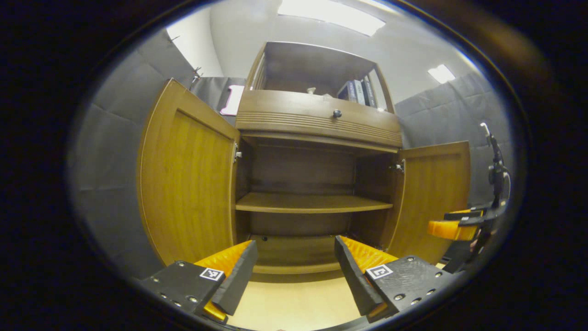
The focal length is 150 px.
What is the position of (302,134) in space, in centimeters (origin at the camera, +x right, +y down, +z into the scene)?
(2.8, -11.1, 41.8)

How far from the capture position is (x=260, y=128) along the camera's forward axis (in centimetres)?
39.9

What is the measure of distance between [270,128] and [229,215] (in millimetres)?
312

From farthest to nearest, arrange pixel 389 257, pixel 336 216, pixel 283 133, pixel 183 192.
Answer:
pixel 336 216
pixel 283 133
pixel 183 192
pixel 389 257

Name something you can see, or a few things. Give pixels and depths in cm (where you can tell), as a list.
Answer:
- small round knob [337, 113]: 41.8 cm
- shoe cabinet [316, 124]: 41.9 cm
- single shelf [312, 202]

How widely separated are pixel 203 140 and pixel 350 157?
0.826m

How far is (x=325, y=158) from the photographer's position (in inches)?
32.94

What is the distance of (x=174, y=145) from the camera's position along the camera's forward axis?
0.508 feet

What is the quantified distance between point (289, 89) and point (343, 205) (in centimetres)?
82.3

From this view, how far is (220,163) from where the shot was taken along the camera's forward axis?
0.329m

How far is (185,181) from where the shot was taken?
19.0 centimetres

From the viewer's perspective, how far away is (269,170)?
2.540 ft

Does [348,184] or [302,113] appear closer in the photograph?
[302,113]

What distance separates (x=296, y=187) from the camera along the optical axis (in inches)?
31.49

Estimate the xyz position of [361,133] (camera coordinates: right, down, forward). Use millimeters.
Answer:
(224, -128, 434)

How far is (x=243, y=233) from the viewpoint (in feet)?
1.850

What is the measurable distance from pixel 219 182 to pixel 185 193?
0.141 meters
